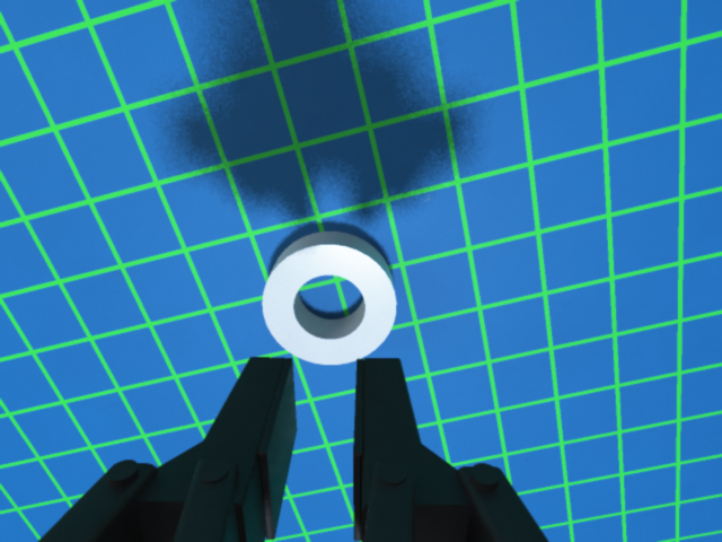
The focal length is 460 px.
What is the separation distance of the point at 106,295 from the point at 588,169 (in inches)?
9.03

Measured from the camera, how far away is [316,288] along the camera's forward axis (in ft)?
0.72

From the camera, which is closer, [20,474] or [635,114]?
[635,114]

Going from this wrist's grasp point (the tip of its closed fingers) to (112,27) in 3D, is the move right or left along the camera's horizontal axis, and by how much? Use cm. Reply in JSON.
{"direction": "left", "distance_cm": 8.7}

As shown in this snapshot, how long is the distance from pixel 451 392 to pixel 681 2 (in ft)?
0.64

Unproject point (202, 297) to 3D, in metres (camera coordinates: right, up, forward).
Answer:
(-0.077, -0.013, 0.221)

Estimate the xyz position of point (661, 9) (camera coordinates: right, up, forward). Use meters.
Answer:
(0.116, 0.101, 0.176)

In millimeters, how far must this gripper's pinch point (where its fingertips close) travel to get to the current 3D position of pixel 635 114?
173

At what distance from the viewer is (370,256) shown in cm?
19.6

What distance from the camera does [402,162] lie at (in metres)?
0.20

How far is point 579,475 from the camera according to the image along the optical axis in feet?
0.87

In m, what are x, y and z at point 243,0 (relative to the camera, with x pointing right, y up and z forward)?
(-0.045, 0.103, 0.174)

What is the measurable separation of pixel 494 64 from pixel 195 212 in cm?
14.1

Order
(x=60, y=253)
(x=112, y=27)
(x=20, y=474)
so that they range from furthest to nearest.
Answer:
1. (x=20, y=474)
2. (x=60, y=253)
3. (x=112, y=27)

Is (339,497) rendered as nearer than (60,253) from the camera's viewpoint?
No

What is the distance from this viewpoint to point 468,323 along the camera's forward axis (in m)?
0.23

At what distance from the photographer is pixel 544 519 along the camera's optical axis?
0.917 ft

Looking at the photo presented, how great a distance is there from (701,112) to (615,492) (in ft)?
0.70

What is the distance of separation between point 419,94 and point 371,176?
0.127ft

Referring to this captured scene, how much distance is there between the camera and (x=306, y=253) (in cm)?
19.3

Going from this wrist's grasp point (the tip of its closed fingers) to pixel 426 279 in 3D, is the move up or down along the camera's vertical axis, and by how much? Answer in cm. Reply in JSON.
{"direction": "up", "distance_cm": 2.8}

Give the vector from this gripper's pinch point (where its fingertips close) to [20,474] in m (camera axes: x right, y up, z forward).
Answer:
(-0.186, -0.085, 0.145)

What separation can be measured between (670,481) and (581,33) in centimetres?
25.3

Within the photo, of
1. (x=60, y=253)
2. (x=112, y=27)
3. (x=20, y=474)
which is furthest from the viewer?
(x=20, y=474)

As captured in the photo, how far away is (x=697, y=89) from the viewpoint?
187 millimetres

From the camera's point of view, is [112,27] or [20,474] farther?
[20,474]

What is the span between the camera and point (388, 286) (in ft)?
0.65
